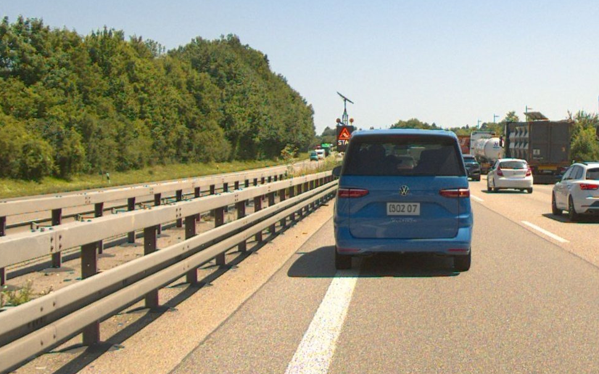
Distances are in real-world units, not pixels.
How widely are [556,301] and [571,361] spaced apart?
3130 millimetres

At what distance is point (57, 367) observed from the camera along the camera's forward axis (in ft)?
24.8

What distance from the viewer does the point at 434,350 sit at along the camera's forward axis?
7866 millimetres

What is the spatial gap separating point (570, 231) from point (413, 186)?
8.66 meters

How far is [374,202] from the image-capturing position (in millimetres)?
12806

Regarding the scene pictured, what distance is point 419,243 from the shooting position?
12632 mm

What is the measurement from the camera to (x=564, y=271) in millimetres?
13328

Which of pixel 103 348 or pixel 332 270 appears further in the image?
pixel 332 270

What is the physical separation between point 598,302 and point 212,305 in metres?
4.07

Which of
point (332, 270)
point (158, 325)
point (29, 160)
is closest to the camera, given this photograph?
point (158, 325)

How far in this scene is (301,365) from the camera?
7.48 meters

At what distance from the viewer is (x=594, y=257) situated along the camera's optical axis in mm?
14979

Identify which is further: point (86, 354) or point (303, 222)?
point (303, 222)

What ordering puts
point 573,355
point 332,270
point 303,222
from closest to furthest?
point 573,355 → point 332,270 → point 303,222

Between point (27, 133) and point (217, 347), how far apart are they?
73.0 metres

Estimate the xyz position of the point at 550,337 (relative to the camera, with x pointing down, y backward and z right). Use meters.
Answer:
(1.23, -8.33, 2.13)

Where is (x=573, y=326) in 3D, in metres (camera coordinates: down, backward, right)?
(1.22, -8.89, 2.49)

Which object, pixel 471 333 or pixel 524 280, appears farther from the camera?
pixel 524 280

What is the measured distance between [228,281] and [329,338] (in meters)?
4.27

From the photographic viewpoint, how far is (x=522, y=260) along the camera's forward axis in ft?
48.1

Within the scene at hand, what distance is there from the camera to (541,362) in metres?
7.29

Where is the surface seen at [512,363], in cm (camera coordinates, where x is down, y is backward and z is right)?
(127, -738, 159)

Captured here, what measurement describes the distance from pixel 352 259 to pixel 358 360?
5.82 meters
